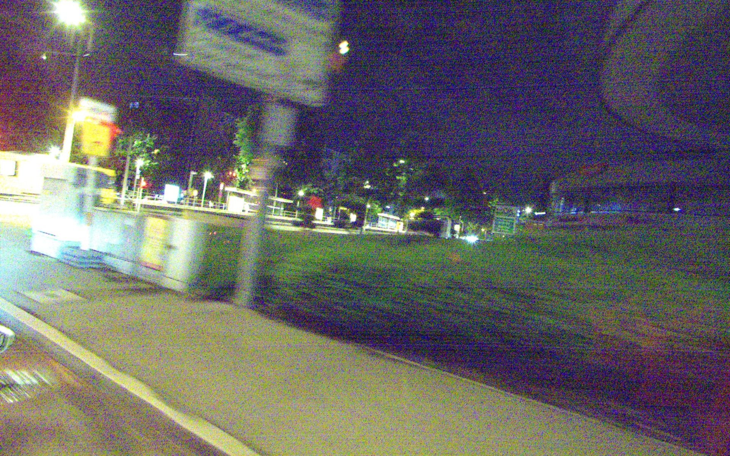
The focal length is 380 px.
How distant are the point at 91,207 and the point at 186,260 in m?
3.23

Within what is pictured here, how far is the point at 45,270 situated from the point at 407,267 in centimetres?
626

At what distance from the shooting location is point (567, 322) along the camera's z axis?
3841 mm

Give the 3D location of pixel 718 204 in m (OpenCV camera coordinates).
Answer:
(41.55, -3.88, 44.29)

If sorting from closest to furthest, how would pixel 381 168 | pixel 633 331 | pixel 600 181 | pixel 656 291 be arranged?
pixel 633 331, pixel 656 291, pixel 381 168, pixel 600 181

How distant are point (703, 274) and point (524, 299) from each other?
355 cm

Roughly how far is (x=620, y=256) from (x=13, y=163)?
128 feet

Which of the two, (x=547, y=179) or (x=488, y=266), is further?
(x=547, y=179)

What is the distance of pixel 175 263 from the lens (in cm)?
633

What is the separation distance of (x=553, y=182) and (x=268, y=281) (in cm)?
5846

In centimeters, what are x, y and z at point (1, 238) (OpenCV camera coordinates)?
(-919, 1, 946)

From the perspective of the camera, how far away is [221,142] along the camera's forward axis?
6124 cm

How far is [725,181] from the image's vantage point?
3603 cm

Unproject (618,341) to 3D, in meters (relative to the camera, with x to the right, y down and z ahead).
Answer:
(2.48, 0.98, 3.69)

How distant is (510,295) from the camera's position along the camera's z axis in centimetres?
416

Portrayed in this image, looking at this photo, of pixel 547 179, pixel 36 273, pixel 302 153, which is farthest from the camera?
pixel 547 179

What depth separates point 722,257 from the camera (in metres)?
5.64

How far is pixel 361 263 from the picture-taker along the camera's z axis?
16.5 ft

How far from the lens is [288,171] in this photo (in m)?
30.8

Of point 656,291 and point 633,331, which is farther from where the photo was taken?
point 656,291

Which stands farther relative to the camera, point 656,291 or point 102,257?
point 102,257

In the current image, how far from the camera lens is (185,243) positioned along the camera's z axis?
6.25 metres

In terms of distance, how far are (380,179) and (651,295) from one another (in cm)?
3699
